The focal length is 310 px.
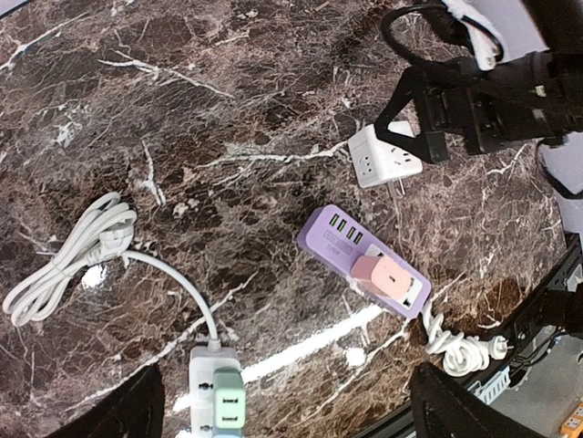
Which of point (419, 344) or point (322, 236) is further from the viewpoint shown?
point (419, 344)

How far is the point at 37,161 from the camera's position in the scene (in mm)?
264

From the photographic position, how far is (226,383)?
0.233 meters

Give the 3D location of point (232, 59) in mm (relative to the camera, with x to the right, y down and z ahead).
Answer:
(-58, -182, 322)

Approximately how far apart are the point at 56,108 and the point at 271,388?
1.288 ft

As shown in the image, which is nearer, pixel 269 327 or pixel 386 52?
pixel 269 327

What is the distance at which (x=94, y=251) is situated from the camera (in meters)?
0.249

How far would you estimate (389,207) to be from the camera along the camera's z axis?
0.351 m

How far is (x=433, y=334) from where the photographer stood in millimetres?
319

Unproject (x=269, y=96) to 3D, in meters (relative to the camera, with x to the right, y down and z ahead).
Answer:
(-0.016, -0.136, 0.328)

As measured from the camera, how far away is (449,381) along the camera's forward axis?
0.242 feet

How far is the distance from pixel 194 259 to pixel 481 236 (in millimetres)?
379

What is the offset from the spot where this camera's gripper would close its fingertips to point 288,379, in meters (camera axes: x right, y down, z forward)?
(0.002, 0.117, 0.216)

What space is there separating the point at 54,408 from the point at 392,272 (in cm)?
39.6

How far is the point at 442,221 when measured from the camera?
368mm

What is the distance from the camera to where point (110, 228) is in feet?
0.818

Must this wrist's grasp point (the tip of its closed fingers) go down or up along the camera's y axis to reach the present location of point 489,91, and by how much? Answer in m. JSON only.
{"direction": "up", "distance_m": 0.136}

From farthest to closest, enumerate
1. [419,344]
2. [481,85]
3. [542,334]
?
[542,334], [419,344], [481,85]

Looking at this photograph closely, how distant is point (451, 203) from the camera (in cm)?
37.4

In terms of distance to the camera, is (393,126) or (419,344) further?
(419,344)

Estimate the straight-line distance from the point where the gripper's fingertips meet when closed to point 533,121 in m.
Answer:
0.198

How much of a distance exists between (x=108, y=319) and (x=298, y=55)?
1.189 feet

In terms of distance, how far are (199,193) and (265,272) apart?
0.336 ft

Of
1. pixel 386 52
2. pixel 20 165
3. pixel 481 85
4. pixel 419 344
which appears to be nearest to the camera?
pixel 481 85

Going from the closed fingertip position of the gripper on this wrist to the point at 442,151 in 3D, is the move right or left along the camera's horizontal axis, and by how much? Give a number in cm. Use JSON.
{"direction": "right", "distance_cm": 10.4}

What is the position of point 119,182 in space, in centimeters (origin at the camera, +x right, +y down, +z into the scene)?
(-16.6, -3.8, 28.6)

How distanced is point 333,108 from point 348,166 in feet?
0.233
